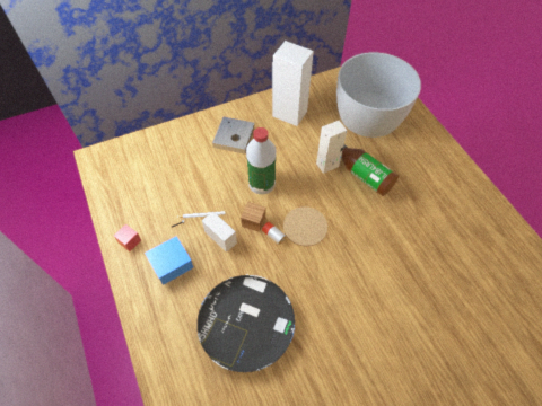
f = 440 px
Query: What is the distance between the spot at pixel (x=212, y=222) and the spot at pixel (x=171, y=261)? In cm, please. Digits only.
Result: 12
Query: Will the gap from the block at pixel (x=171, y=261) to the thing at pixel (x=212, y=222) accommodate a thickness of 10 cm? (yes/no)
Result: no
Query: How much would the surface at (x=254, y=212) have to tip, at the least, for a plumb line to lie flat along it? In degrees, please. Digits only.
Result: 90
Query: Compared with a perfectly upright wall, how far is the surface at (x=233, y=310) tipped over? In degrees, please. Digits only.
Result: 90
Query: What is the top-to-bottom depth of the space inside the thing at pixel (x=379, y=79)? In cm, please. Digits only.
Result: 12
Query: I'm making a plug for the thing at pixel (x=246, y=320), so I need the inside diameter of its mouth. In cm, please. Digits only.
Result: 19
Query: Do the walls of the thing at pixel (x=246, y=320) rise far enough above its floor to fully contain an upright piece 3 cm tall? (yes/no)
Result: no
